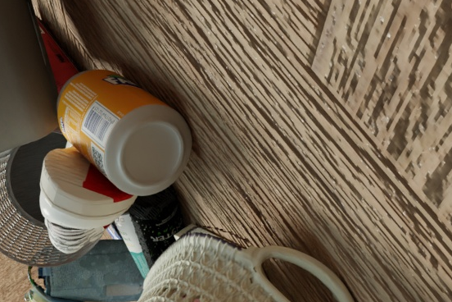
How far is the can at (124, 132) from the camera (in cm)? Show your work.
Edge pixels: (69, 79), (177, 178)
Actual span ≈ 13.0 cm
Span in the image = √((177 - 69)² + (178 - 79)²) = 147 px
Focal length ≈ 750 px
Distance from the camera = focal length · actual span / span in the image = 750 · 13.0 / 147 = 66.3 cm
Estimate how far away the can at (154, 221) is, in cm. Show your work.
Edge pixels: (137, 197), (159, 256)
Actual span ≈ 6.8 cm
Span in the image = √((159 - 137)² + (256 - 197)²) = 63 px
Distance from the camera = focal length · actual span / span in the image = 750 · 6.8 / 63 = 81.0 cm
